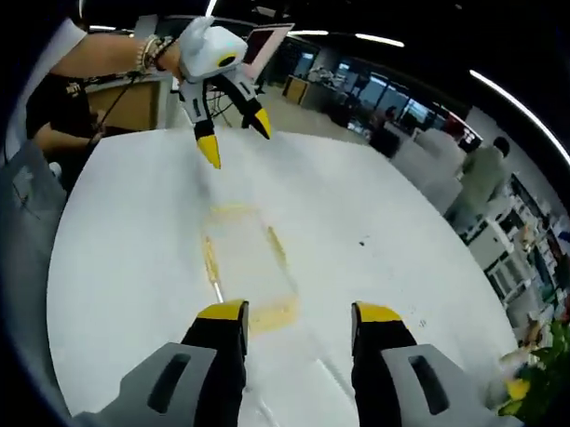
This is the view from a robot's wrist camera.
farther object (the spot at x=223, y=241 | the spot at x=356, y=212)	the spot at x=356, y=212
farther object (the spot at x=167, y=325 | the spot at x=139, y=168)	the spot at x=139, y=168
farther object (the spot at x=203, y=214 | the spot at x=446, y=158)	the spot at x=446, y=158
